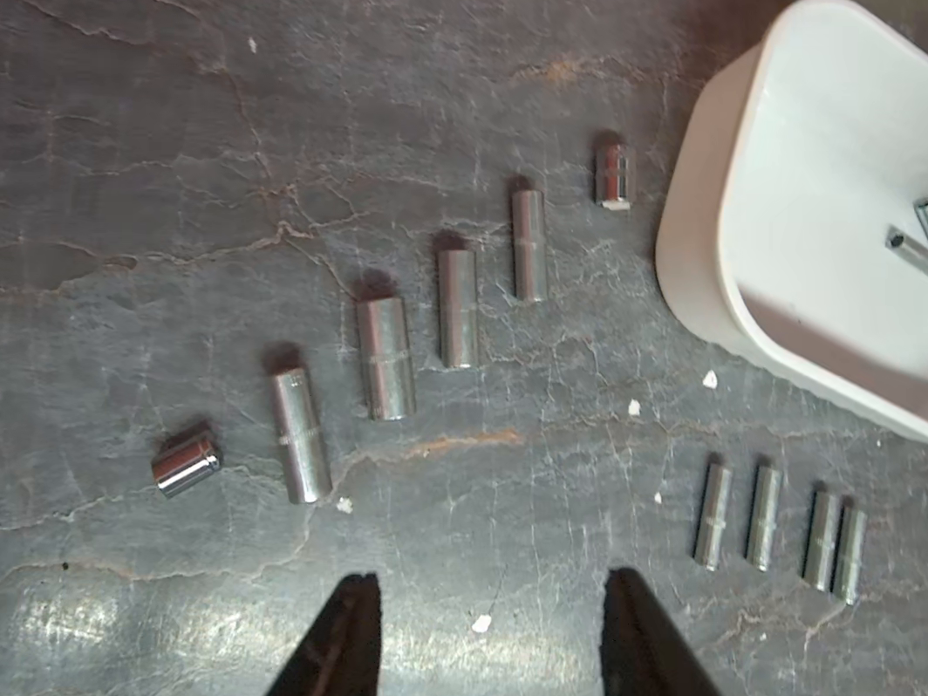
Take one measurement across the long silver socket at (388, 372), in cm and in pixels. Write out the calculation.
Actual span ≈ 4.6 cm
Endpoints: (378, 299), (395, 419)
Apparent span = √((395 − 378)² + (419 − 299)²) = 121 px
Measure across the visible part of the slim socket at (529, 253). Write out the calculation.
Actual span ≈ 4.8 cm
Endpoints: (527, 189), (531, 301)
Apparent span = √((531 − 527)² + (301 − 189)²) = 112 px
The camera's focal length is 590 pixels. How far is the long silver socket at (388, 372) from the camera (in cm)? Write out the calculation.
Distance = focal length × actual span ÷ apparent span = 590 × 4.6 ÷ 121 = 22.4 cm
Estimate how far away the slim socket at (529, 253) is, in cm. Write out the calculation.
Distance = focal length × actual span ÷ apparent span = 590 × 4.8 ÷ 112 = 25.3 cm
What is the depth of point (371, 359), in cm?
23.6
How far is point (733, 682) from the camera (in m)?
0.300
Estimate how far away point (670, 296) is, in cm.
29.0
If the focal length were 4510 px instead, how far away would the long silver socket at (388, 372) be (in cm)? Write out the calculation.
Distance = focal length × actual span ÷ apparent span = 4510 × 4.6 ÷ 121 = 171.5 cm
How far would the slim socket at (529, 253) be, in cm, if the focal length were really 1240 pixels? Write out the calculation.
Distance = focal length × actual span ÷ apparent span = 1240 × 4.8 ÷ 112 = 53.1 cm
